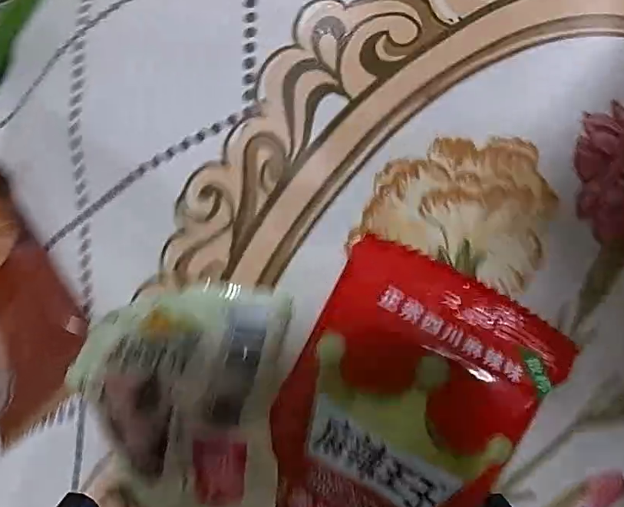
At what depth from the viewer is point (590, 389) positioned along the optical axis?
9.6cm

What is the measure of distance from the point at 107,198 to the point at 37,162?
36mm

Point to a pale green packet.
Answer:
(195, 378)

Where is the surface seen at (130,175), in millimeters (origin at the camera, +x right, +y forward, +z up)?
(-52, 130, 24)

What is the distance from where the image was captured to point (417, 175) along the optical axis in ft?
0.360

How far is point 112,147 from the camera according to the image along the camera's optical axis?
0.131 metres

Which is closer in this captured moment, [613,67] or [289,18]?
[613,67]

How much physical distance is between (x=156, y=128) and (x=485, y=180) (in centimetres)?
8.8

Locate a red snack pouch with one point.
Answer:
(355,478)

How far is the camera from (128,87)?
0.426 feet

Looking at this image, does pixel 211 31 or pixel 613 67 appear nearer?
pixel 613 67

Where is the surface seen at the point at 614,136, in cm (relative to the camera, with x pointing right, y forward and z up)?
(7.4, 9.7, 3.3)

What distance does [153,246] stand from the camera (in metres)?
0.127

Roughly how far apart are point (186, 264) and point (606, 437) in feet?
0.386

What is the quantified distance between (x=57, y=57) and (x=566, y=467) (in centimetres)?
19.5

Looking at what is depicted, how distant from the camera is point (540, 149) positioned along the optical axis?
0.102m

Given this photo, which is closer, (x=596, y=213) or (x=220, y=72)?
(x=596, y=213)

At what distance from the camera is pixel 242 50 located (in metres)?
0.121

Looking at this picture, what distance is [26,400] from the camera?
0.132 metres
